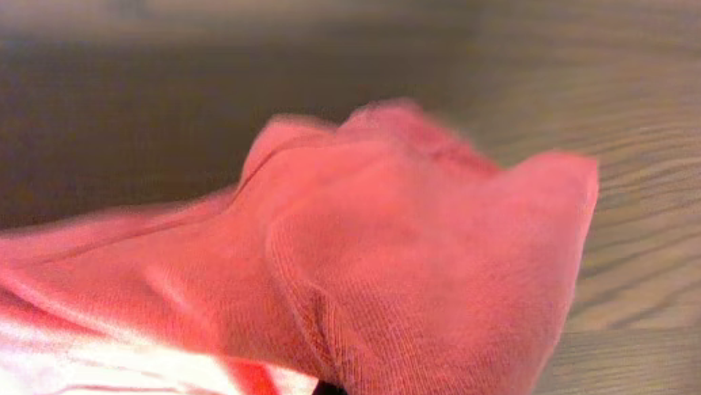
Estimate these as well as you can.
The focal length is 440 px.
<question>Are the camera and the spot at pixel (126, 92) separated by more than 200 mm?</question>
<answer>yep</answer>
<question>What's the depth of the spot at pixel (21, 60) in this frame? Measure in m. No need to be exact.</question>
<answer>0.31 m</answer>
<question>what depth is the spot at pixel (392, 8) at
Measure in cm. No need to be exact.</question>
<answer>30 cm</answer>
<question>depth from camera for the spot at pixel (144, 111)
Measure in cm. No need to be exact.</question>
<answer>31 cm</answer>
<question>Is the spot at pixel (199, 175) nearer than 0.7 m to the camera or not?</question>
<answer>yep</answer>
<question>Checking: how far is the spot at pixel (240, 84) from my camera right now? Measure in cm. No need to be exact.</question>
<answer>31 cm</answer>
